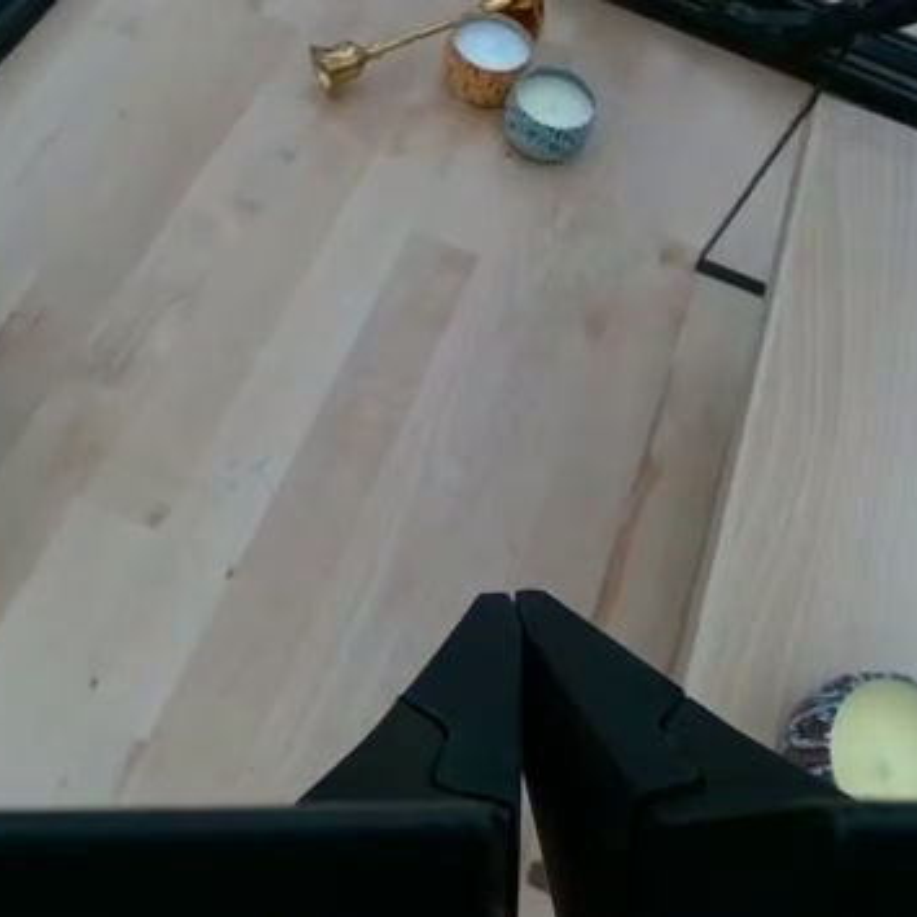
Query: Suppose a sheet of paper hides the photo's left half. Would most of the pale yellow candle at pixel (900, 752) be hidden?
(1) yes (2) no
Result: 2
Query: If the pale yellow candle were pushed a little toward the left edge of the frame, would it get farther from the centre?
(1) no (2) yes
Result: 1
